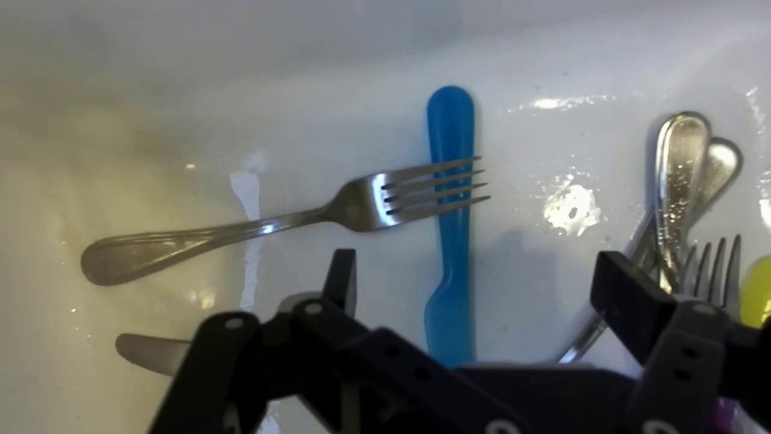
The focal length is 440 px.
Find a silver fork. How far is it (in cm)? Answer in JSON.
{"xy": [387, 199], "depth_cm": 22.0}
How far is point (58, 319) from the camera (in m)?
0.239
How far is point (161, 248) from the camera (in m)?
0.231
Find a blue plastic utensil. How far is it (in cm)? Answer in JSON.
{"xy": [450, 104], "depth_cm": 21.4}
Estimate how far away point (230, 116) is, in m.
0.227
